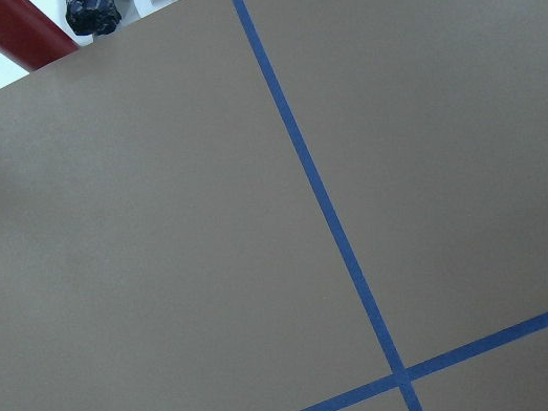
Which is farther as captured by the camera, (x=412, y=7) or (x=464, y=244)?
(x=412, y=7)

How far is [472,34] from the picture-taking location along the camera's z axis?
42.3 cm

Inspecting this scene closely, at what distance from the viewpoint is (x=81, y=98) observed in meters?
0.486

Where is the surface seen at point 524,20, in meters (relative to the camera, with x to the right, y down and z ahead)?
(0.215, -0.159, 0.416)

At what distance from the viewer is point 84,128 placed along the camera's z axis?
0.478 meters

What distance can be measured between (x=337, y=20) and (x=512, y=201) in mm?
222

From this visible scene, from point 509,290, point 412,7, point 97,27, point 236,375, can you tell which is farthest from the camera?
point 97,27

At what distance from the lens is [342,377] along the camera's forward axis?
387mm

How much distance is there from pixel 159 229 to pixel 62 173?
4.62 inches

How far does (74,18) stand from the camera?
569 millimetres

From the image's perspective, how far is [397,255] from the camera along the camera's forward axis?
15.64 inches

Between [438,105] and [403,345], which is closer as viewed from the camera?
[403,345]

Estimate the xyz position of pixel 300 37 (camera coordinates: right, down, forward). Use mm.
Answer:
(24, -156, 454)

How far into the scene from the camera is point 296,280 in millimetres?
409

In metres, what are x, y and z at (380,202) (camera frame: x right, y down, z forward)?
(0.090, -0.002, 0.408)

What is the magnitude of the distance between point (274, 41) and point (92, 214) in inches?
9.22

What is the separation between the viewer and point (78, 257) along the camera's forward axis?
452 mm

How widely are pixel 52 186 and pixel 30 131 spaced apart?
6.5cm

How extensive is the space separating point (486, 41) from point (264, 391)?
0.351 m

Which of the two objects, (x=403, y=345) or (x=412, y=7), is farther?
(x=412, y=7)

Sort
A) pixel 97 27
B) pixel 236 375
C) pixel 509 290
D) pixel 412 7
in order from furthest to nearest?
pixel 97 27 > pixel 412 7 > pixel 236 375 > pixel 509 290

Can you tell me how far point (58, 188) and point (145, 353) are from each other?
0.180m

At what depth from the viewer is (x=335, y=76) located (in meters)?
0.439
